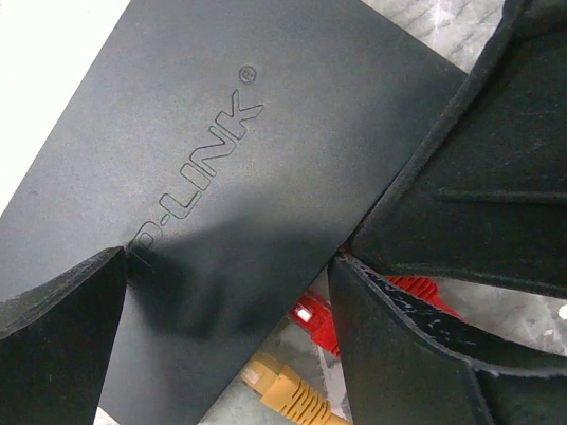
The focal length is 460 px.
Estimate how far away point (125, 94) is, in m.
0.147
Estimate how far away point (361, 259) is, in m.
0.139
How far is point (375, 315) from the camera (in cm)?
9.7
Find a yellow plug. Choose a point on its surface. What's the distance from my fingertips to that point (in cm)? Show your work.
Where the fingertips would meet: pixel (226, 258), depth ~ 14.9 cm
Yellow plug: pixel (270, 376), depth ~ 15.1 cm
Forward = object depth - fingertip depth = 15.1 - 14.9 = 0.2 cm
Right of the fingertips ~ 1.4 cm
Down from the fingertips ~ 3.9 cm
Distance = sqrt(forward**2 + right**2 + down**2) = sqrt(0.2**2 + 1.4**2 + 3.9**2) = 4.1 cm
